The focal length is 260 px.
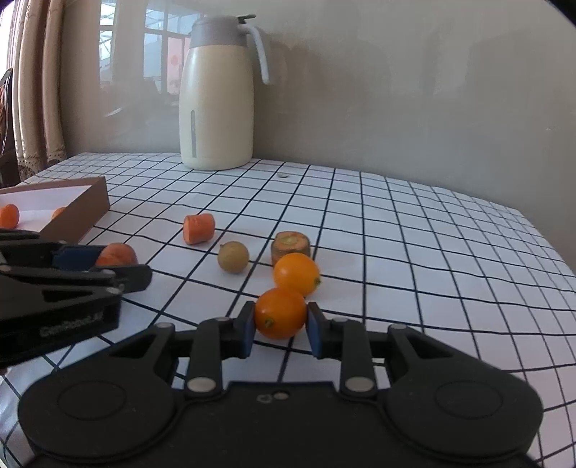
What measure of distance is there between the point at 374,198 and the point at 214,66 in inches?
12.47

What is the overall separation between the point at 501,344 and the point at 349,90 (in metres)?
0.441

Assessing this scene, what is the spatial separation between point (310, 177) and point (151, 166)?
0.297 meters

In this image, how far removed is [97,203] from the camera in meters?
0.273

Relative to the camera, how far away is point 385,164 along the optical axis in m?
0.462

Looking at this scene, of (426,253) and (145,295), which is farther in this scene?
(426,253)

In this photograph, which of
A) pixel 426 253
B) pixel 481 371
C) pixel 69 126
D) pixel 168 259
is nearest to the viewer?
pixel 481 371

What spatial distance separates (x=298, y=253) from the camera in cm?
21.4

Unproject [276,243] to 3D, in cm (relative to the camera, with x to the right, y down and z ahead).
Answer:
(-0.4, -0.1, 21.9)

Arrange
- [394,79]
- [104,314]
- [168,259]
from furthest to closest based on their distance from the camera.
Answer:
[394,79]
[168,259]
[104,314]

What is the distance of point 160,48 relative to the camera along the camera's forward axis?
0.426m

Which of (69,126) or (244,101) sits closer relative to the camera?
(244,101)

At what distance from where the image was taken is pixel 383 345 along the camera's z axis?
8.7 cm

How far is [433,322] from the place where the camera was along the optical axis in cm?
17.7

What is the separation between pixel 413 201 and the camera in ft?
1.220

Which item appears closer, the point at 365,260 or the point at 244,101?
the point at 365,260

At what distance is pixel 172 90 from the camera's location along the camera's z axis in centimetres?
47.5

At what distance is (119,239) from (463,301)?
0.341 m

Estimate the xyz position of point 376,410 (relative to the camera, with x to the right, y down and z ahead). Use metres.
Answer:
(0.021, 0.036, 0.048)

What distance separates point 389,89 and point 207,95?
12.12 inches

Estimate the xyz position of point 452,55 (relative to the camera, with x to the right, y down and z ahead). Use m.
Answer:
(0.305, -0.340, 0.316)

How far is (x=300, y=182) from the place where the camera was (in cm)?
39.7

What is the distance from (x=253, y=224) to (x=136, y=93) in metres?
0.503
